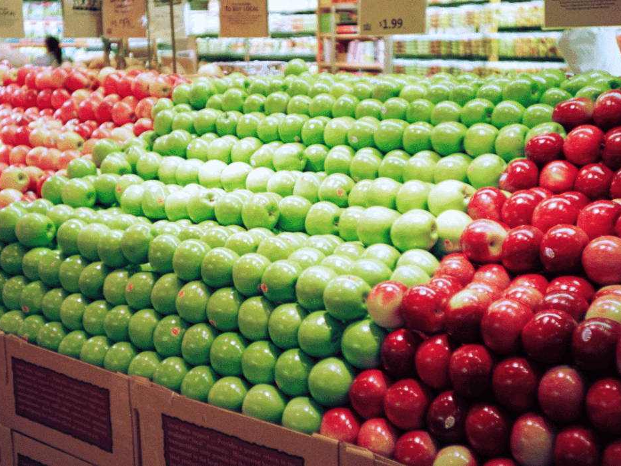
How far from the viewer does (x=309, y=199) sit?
2299 mm

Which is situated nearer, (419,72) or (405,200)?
(405,200)

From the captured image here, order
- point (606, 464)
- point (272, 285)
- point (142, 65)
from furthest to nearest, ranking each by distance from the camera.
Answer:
1. point (142, 65)
2. point (272, 285)
3. point (606, 464)

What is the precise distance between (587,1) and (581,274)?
1.05 m

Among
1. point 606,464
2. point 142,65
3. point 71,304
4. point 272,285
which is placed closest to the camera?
point 606,464

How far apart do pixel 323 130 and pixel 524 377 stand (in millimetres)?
1289

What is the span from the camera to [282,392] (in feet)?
6.14

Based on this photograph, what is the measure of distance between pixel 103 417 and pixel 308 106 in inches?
52.6

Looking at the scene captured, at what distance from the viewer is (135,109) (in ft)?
10.5

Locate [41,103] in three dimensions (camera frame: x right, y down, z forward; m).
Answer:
(-1.47, -0.71, 3.61)

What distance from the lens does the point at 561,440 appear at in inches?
54.0

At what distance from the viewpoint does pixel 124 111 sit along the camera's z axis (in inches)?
125

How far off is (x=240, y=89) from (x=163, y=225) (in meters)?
0.84

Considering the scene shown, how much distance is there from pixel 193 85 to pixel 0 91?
5.13 feet

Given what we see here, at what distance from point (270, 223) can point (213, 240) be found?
22cm

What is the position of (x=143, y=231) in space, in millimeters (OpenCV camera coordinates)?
(-537, -5, 2139)

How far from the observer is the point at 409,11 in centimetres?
276

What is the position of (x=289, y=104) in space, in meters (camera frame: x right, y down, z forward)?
(-0.08, -0.50, 2.61)

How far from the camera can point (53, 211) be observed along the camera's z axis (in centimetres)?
245

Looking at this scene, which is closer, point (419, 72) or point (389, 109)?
point (389, 109)

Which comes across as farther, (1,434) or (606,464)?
(1,434)

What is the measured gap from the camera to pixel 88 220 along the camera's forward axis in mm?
2380

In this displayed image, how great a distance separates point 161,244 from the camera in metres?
2.09
